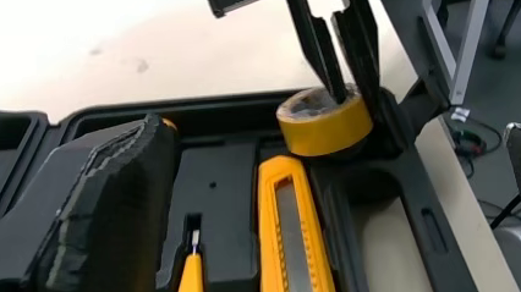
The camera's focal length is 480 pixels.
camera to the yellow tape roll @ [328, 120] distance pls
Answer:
It's 22.9 centimeters away.
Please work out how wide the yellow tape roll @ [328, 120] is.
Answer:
That'd be about 4.2 centimeters.
